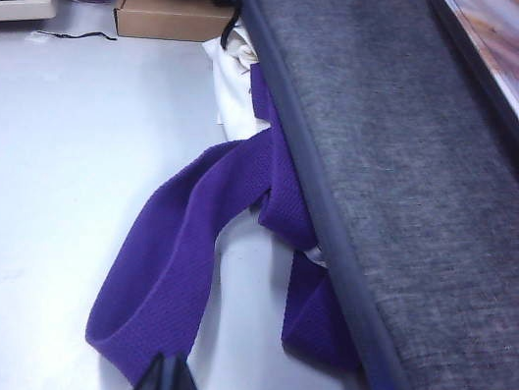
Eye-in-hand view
how much to nudge the hand left or right for the purple bag strap at 167,267
(Unit: millimeters)
left by 13
After going 50 millimetres forward, am I still short of the purple bag strap at 167,267?
Yes.
